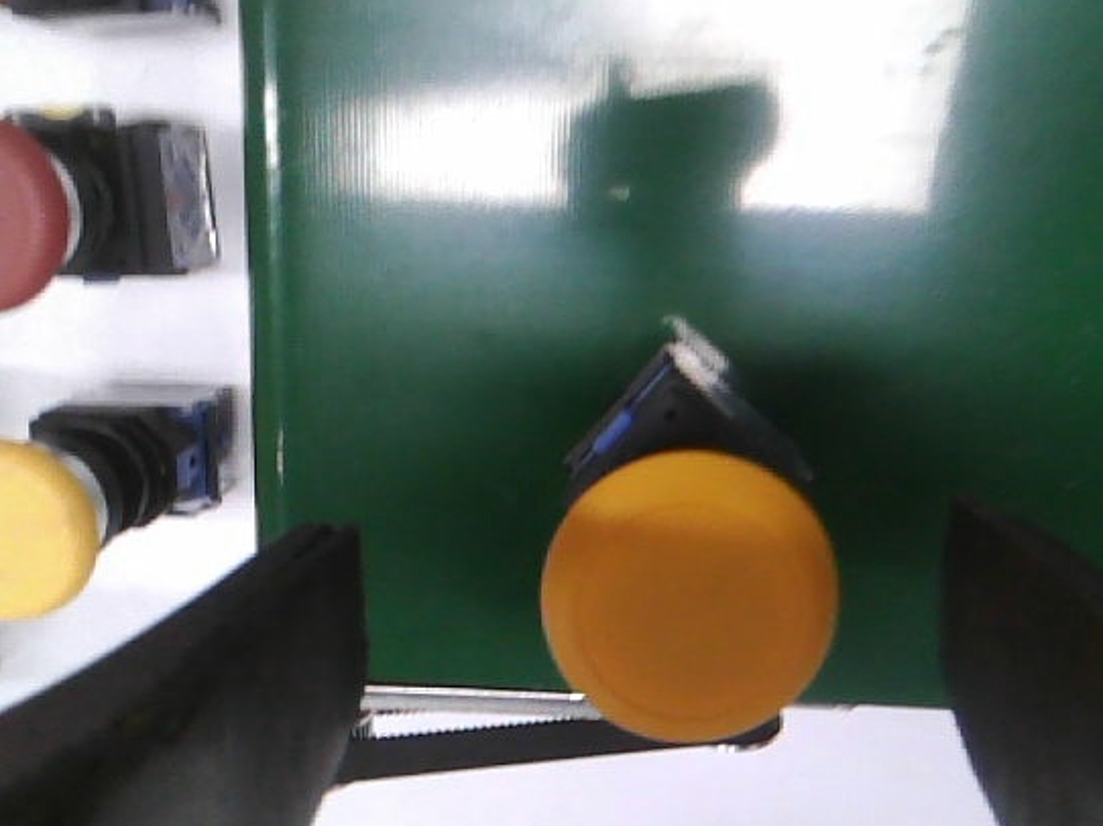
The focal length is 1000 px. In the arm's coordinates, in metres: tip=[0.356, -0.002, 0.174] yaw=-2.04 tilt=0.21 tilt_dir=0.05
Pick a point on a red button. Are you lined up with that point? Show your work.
Red button: at (33, 220)
Spot straight below the gripper: (652, 607)
Offset right in the image ≈ -0.125 m
Offset up in the image ≈ 0.040 m
Image right, in the arm's axes = (cos(yaw), sin(yaw)) = (cos(-2.04), sin(-2.04)) = (-0.452, -0.892)
Image up, in the arm's axes = (-sin(yaw), cos(yaw)) = (0.892, -0.452)
Move = offset right * image right + offset up * image up = -0.125 * (-0.452, -0.892) + 0.040 * (0.892, -0.452) = (0.092, 0.093) m
Goal = tip + move = (0.356, -0.002) + (0.092, 0.093) = (0.448, 0.091) m
Length of the move = sqrt(0.092^2 + 0.093^2) = 0.131 m
Lined up (within 0.02 m)? 0.131 >= 0.02, so no
